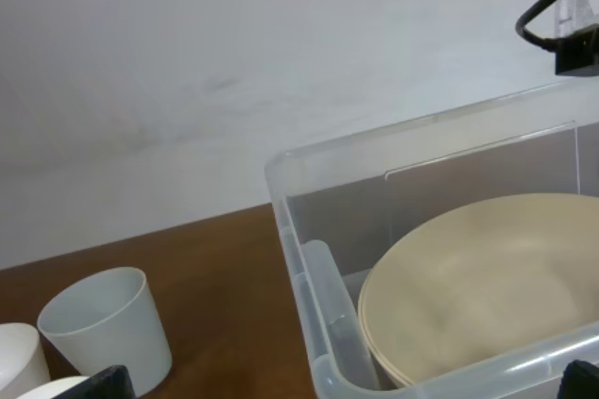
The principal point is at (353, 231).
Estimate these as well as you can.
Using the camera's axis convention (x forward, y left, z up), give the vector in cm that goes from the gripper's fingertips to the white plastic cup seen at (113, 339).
20.9, 16.5, -4.1
